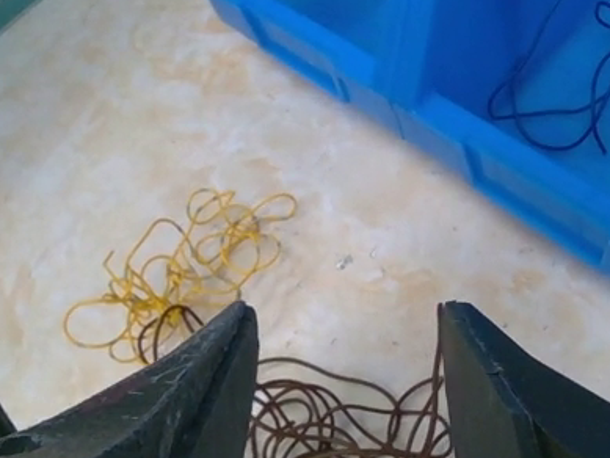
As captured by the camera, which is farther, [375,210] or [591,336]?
[375,210]

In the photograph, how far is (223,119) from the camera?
39.9 cm

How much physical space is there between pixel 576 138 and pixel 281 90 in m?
0.169

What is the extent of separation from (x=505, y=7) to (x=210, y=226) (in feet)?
0.603

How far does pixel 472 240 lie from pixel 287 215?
0.316 ft

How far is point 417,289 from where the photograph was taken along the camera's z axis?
30.8 centimetres

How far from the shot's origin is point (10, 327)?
379 millimetres

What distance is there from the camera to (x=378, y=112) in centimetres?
31.7

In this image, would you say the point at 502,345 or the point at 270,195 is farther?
the point at 270,195

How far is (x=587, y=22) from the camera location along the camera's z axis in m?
0.338

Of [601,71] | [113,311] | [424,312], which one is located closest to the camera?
[424,312]

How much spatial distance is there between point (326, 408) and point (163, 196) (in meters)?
0.158

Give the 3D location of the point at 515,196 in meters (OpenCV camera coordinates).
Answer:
(0.088, -0.013, 0.277)

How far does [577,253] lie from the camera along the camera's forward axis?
0.861ft

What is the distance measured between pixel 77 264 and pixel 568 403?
1.105 feet

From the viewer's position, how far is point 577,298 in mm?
281

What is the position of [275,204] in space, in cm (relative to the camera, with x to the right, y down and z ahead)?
(-1.5, -1.3, 35.8)

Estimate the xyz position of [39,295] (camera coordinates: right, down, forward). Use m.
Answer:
(-0.142, 0.036, 0.383)

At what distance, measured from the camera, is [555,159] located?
31.0 cm

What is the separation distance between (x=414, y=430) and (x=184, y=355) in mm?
188

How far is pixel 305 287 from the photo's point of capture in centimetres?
32.9

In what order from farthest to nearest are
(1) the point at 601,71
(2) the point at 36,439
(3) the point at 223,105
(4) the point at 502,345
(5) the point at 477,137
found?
(3) the point at 223,105, (1) the point at 601,71, (5) the point at 477,137, (4) the point at 502,345, (2) the point at 36,439

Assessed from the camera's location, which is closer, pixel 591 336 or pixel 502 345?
pixel 502 345
